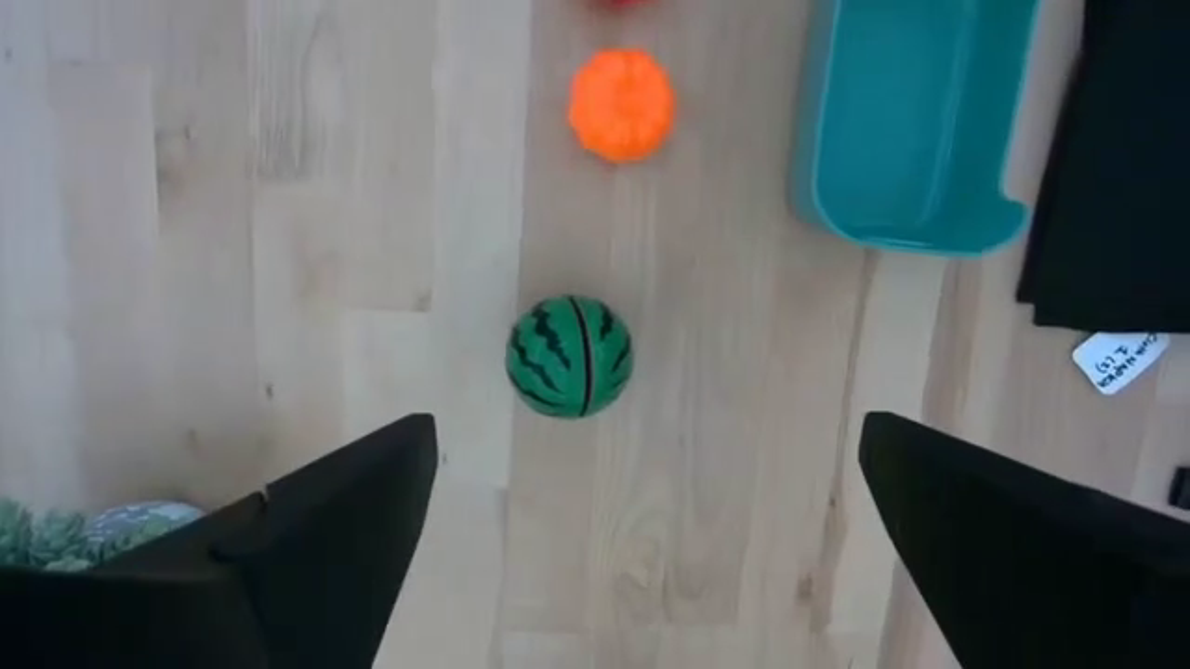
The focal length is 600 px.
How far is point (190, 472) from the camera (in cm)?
33.5
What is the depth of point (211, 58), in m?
0.30
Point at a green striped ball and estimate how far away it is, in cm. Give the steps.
Location: (571, 354)
Endpoints: (506, 357), (631, 357)
Span in the image = 631 - 506 = 125 px
Real span ≈ 5.9 cm
Depth = focal length * real span / span in the image = 600 * 5.9 / 125 = 28.3 cm
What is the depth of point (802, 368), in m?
0.34
